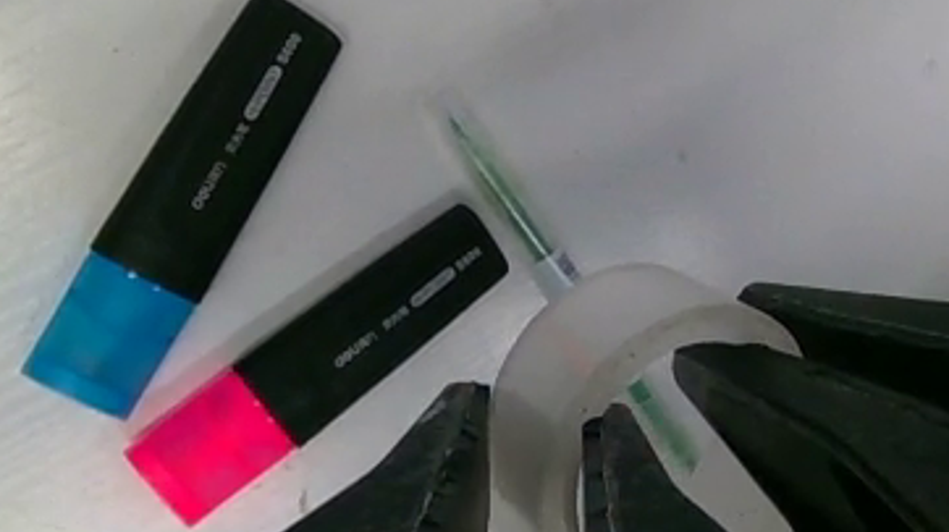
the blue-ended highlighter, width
2.6cm.

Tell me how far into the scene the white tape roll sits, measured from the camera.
14.7cm.

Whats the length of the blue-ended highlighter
10.3cm.

